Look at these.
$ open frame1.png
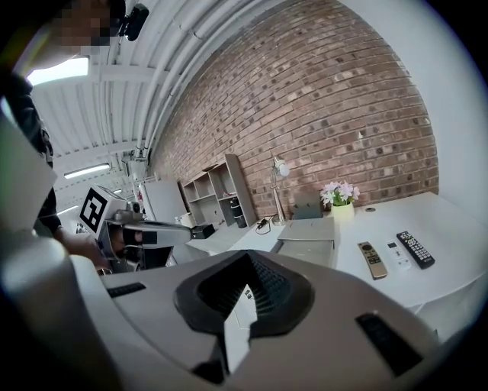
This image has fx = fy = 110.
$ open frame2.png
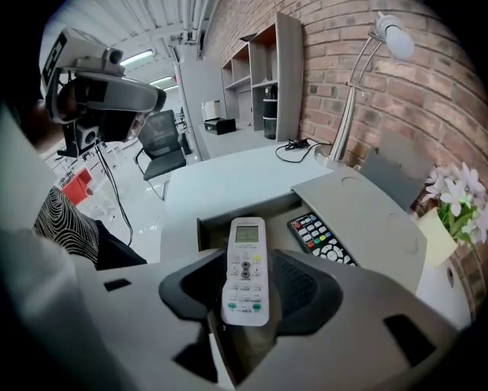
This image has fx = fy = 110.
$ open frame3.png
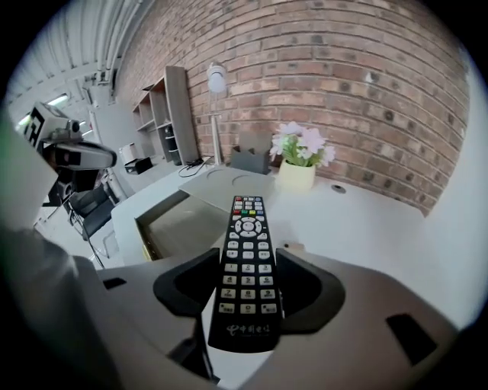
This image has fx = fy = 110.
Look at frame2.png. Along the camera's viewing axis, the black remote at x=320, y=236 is 14 centimeters out.
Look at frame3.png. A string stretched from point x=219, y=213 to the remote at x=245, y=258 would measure 20 centimeters.
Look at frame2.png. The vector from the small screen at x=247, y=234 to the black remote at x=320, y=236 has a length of 10 centimeters.
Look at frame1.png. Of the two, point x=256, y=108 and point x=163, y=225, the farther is point x=256, y=108.
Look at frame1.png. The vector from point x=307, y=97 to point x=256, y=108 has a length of 36 centimeters.
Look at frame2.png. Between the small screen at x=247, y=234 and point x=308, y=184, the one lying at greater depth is point x=308, y=184.
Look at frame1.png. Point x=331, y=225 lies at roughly 43 centimeters from the camera.
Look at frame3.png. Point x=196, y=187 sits 32 centimeters from the camera.
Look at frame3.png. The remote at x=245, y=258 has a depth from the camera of 10 centimeters.
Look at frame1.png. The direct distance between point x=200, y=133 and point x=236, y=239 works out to 115 centimeters.
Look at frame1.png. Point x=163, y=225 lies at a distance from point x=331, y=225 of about 57 centimeters.
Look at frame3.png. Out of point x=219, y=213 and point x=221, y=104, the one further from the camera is point x=221, y=104.
